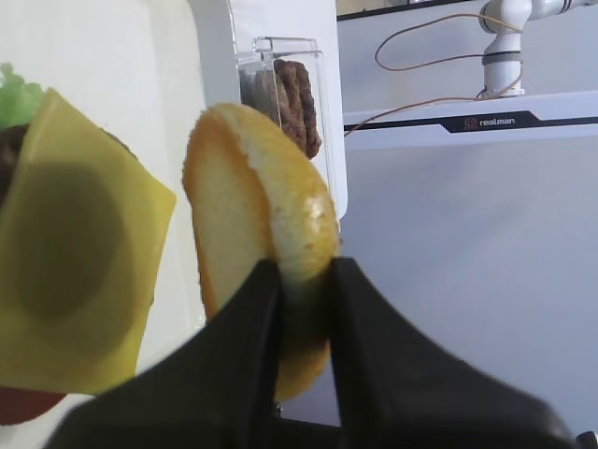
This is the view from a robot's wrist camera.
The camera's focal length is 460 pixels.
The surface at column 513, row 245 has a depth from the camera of 1.68 metres.
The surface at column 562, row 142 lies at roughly 1.55 metres from the camera.
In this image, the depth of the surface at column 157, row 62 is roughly 0.27 metres.
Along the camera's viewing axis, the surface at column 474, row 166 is 1.65 metres out.
